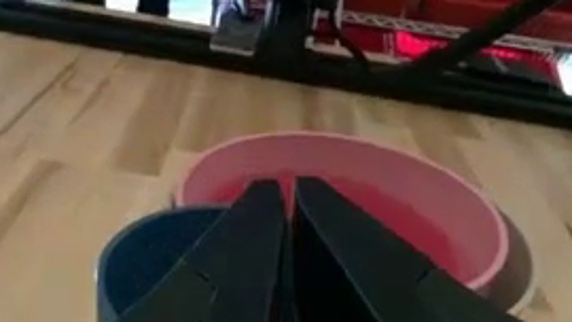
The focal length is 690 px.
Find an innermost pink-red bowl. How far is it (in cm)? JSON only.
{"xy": [409, 193], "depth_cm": 36.0}
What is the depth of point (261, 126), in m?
0.636
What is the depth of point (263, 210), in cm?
9.0
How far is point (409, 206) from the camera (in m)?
0.358
